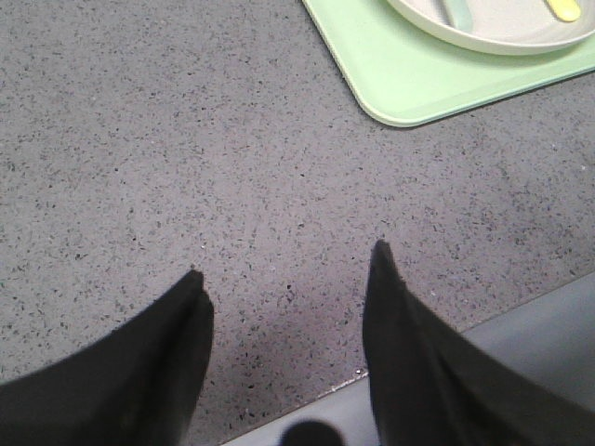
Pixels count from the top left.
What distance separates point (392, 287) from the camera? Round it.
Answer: 11 cm
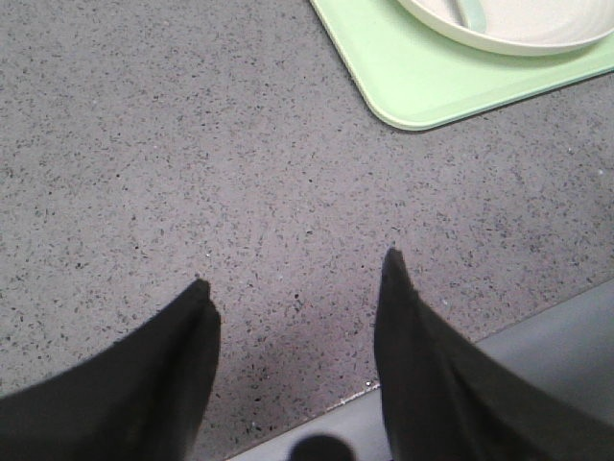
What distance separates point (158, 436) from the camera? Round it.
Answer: 8 cm
